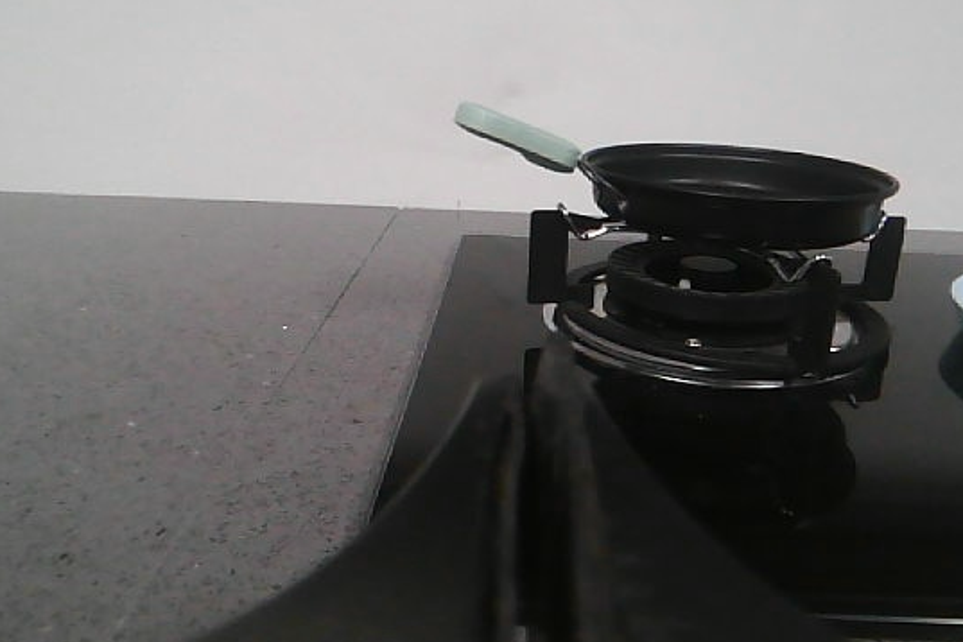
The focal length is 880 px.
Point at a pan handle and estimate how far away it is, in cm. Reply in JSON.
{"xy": [549, 151], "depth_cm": 40.7}
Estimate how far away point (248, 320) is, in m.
0.478
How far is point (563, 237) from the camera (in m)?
0.448
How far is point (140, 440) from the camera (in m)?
0.348
